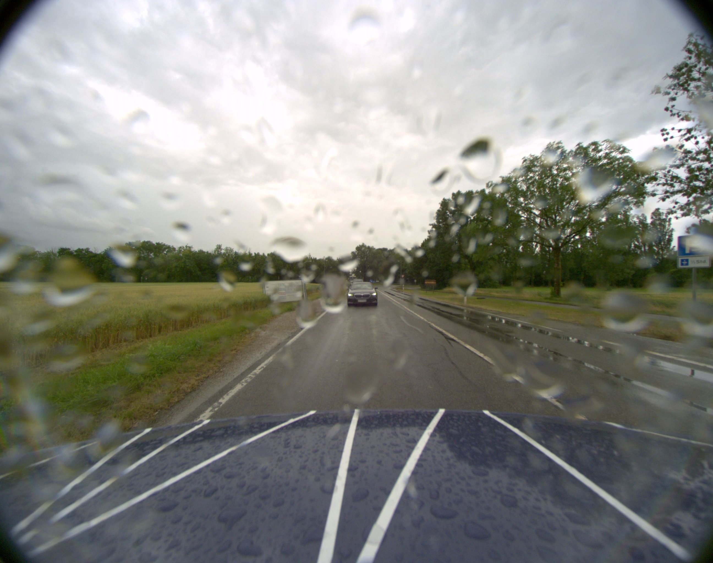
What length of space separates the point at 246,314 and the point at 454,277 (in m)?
37.8

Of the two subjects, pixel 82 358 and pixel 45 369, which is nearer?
pixel 45 369

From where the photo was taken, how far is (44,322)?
21.4 ft

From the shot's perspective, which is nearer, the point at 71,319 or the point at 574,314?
the point at 71,319

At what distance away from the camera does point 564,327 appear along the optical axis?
8991 millimetres

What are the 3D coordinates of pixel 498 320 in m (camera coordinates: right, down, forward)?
(5.96, 1.52, 10.65)

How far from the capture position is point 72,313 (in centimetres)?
818

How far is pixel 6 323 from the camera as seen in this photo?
6536mm

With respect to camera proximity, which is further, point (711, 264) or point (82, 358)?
point (711, 264)

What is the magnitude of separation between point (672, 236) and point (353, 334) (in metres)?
9.76

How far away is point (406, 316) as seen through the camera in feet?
36.7

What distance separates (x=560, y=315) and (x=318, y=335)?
40.4 feet

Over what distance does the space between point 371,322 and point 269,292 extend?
39.4ft

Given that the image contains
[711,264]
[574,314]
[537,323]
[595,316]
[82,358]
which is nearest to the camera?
[82,358]

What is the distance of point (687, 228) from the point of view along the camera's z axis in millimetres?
9931

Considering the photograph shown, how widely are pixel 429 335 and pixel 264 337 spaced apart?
504 cm

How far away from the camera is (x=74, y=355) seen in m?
6.16

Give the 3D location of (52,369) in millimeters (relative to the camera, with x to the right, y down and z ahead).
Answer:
(-6821, 1904, 5599)

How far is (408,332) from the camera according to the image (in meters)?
7.80

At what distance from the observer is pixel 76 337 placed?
242 inches

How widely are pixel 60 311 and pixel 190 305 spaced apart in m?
3.73

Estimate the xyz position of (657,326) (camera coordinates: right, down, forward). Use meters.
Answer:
(11.41, 1.59, 9.53)

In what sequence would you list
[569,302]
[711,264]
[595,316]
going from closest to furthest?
[711,264]
[595,316]
[569,302]
